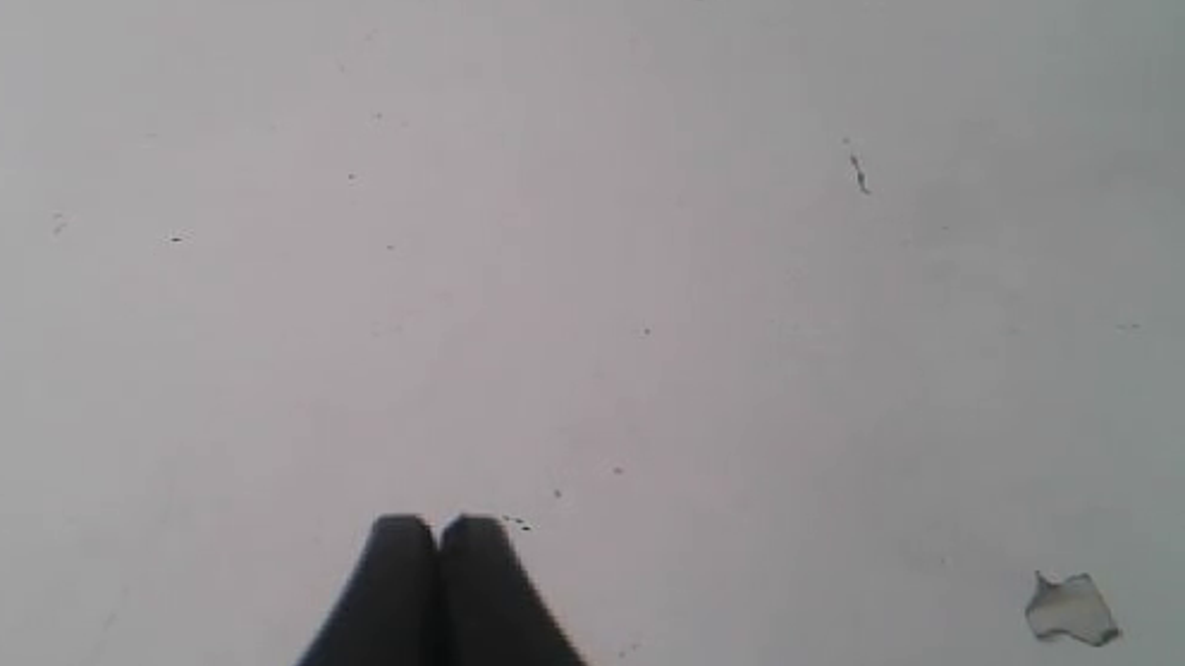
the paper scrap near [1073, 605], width 20mm
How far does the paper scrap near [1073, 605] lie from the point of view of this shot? 300mm
